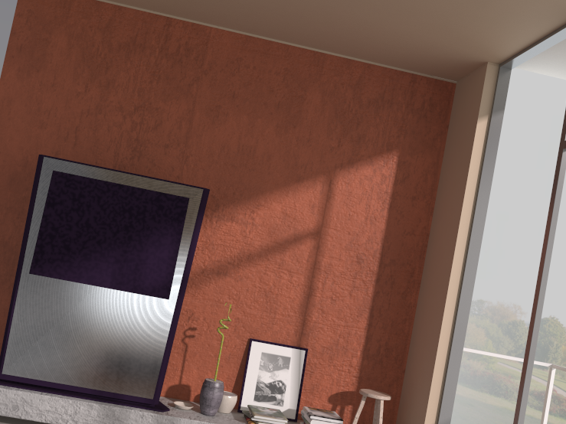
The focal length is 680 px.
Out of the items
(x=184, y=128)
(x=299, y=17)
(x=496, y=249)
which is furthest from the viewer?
(x=496, y=249)

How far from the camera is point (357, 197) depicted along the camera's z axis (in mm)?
5408

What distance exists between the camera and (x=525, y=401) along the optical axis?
3847 millimetres

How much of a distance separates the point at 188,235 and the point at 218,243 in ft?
1.55

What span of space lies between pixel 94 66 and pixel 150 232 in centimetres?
142

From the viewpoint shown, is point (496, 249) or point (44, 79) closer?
point (44, 79)

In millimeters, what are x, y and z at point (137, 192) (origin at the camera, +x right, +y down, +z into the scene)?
(-1027, -138, 4776)

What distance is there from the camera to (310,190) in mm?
5356

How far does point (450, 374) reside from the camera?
4798 mm

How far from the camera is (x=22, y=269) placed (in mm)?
4594

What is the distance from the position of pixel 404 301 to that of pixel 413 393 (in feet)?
2.34

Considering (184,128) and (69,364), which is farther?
(184,128)

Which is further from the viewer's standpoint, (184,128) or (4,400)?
(184,128)

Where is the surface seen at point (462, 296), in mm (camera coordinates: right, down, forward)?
(1274, 602, 4846)

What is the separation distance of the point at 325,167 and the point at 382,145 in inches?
19.6

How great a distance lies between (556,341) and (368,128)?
17.0 metres

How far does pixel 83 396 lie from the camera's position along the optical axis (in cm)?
455

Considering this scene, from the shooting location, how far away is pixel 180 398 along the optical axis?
5.12 m

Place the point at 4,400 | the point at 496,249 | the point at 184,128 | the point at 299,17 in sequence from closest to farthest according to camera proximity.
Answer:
the point at 4,400
the point at 299,17
the point at 184,128
the point at 496,249

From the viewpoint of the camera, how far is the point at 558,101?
2133 centimetres

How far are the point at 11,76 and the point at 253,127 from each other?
186cm

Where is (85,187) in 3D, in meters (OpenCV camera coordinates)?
(-1.38, -0.17, 4.73)

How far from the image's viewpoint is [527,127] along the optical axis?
71.1 ft
